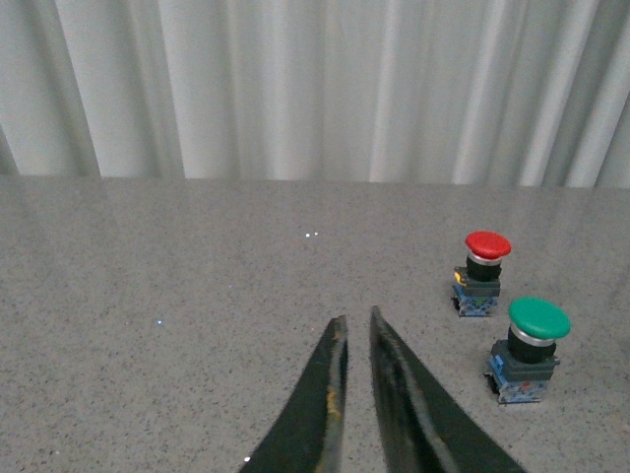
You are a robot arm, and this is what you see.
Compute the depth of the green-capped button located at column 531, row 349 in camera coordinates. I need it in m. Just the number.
0.260

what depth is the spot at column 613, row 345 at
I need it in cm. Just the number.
33.8

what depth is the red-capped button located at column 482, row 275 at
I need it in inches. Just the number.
13.7

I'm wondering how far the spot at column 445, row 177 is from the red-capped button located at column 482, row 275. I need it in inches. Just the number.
14.0

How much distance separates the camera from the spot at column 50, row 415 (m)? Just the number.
0.276

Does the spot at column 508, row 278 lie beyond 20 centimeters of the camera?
Yep

